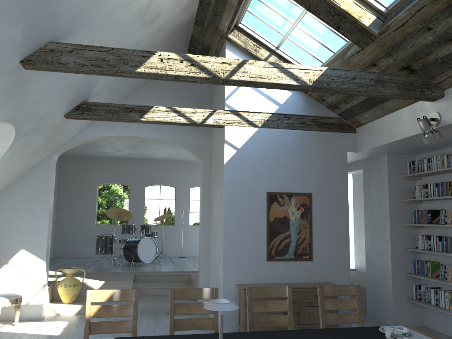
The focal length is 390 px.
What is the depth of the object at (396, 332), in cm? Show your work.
Edges: (379, 330), (411, 330)
Actual span ≈ 26.6 cm
Apparent span = 411 - 379 = 32 px
Depth = focal length × actual span / apparent span = 390 × 26.6 / 32 = 324.2 cm
